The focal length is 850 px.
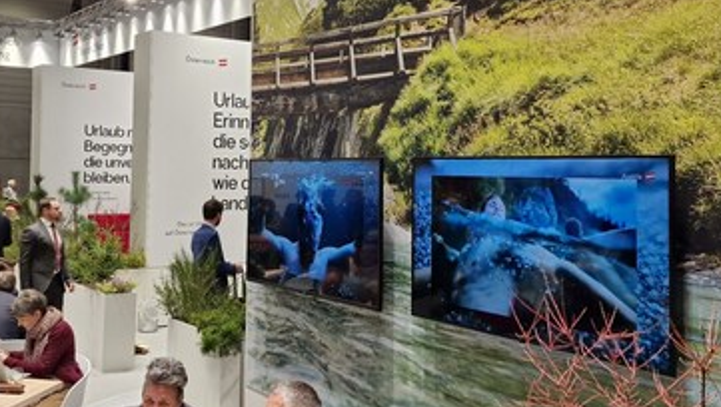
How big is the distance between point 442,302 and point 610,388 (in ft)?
2.73

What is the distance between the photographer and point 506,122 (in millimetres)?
3461

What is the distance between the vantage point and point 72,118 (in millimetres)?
12291

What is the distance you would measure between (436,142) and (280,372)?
71.1 inches

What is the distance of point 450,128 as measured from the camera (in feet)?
12.2

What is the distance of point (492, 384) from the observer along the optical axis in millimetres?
3554

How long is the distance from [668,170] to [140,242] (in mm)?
7078

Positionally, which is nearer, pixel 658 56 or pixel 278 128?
pixel 658 56

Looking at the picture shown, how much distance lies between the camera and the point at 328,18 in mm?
4575

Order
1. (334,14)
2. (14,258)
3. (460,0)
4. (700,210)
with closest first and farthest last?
(700,210) < (460,0) < (334,14) < (14,258)

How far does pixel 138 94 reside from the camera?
29.8ft

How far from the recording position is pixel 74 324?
26.0 ft

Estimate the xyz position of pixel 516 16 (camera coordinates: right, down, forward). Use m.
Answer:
(0.63, -0.75, 3.44)

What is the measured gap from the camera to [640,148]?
9.87ft

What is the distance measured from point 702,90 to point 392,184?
5.13 feet

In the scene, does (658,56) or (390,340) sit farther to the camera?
(390,340)

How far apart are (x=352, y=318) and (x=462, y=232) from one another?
3.12 ft

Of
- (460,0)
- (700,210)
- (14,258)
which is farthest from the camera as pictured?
(14,258)

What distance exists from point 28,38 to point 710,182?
17.0 meters

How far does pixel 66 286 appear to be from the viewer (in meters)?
7.83

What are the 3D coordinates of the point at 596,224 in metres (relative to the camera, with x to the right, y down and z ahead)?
(0.82, 0.07, 3.08)

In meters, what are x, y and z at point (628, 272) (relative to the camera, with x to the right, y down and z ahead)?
(0.89, 0.23, 2.96)

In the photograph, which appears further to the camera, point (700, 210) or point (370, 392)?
point (370, 392)
